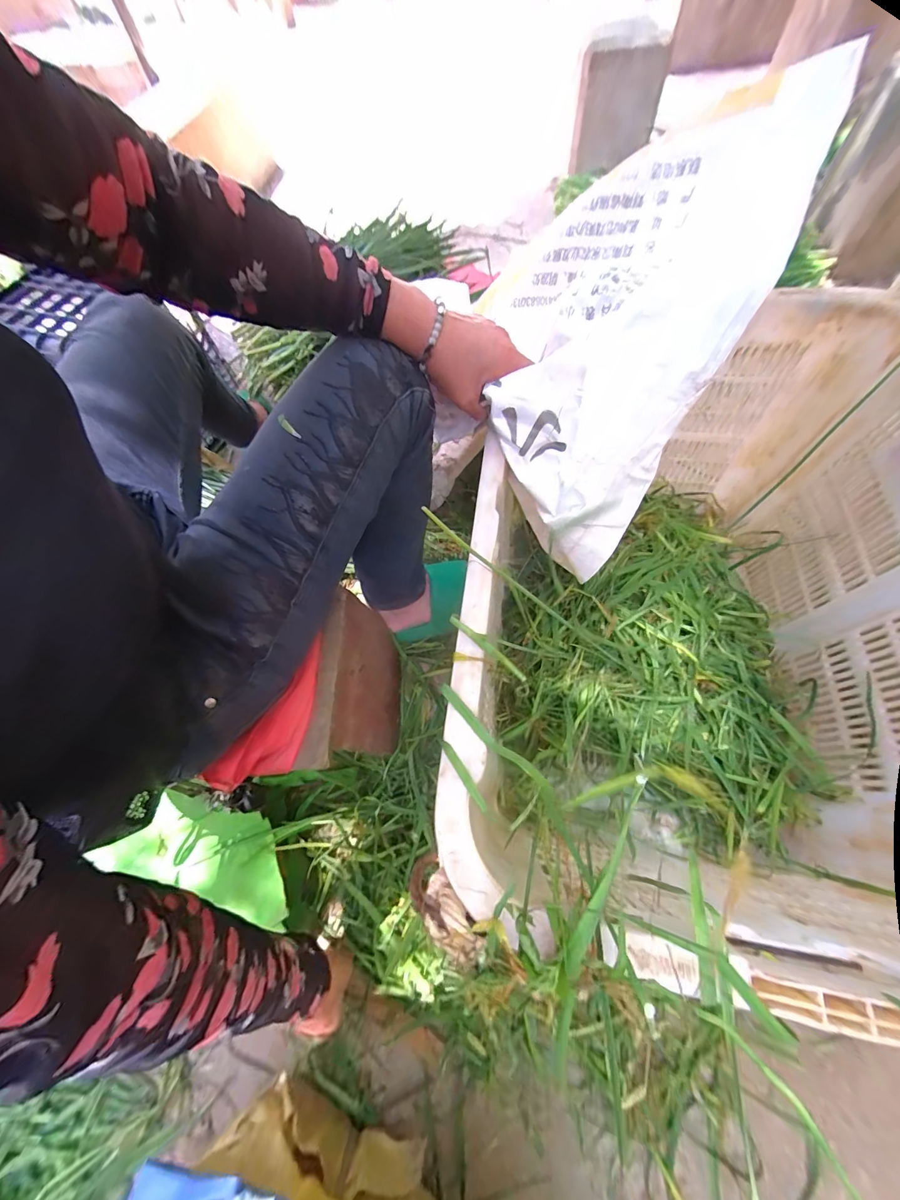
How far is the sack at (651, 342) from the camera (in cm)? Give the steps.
Edges: (863, 41), (551, 558)
Physical size: about 57.5 cm
Size in the image = sqrt((863 - 551)^2 + (558 - 41)^2) = 604 px
Focal length: about 380 px
Depth = focal length * physical size / size in the image = 380 * 57.5 / 604 = 36.2 cm
